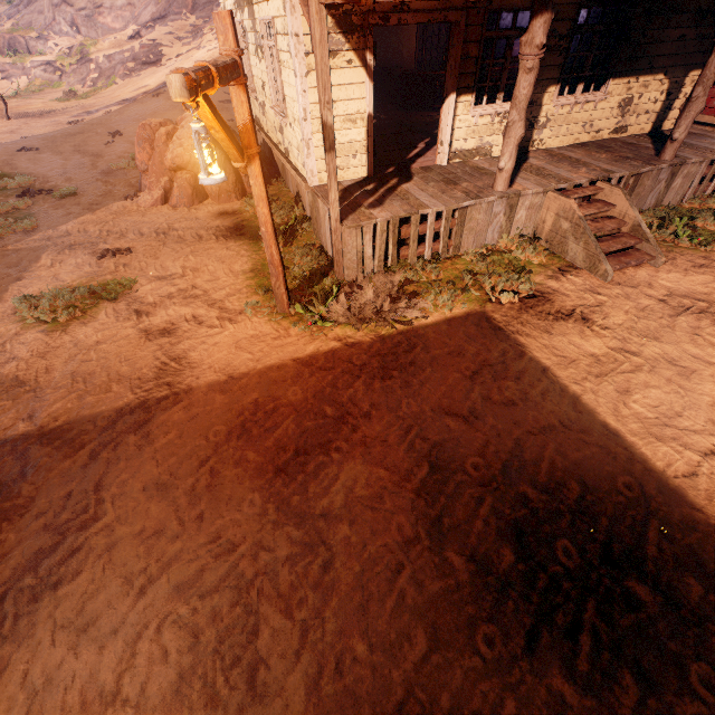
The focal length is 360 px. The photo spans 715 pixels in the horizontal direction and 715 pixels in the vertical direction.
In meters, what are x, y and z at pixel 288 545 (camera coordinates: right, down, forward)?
(-0.60, 1.64, 3.12)

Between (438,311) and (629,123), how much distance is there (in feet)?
25.3

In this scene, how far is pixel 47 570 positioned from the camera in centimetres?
303

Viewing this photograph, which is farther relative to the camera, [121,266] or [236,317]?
[121,266]

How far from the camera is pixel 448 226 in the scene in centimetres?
623

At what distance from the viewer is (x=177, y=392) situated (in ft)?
14.7

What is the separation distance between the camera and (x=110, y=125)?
618 inches

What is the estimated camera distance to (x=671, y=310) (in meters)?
5.34

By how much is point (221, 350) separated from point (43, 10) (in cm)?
4429

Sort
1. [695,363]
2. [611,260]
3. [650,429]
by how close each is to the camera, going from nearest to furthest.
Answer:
1. [650,429]
2. [695,363]
3. [611,260]

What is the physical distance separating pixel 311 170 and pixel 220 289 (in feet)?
9.16

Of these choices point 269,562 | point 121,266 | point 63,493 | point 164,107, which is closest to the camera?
point 269,562

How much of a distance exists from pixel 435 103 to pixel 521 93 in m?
7.61

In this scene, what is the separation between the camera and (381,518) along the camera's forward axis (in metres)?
3.26

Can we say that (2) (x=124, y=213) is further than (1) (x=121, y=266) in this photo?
Yes

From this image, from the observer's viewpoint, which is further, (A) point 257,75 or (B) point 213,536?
(A) point 257,75

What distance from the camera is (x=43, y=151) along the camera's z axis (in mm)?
13367

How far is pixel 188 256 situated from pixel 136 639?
6.27 metres

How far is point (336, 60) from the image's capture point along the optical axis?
5742 millimetres

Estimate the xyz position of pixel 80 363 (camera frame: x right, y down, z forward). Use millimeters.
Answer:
(-3789, 84, 4898)

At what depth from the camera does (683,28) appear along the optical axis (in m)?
7.45

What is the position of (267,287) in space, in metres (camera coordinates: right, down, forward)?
(-1.54, -1.19, 6.11)

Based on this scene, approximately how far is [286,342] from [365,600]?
329 centimetres
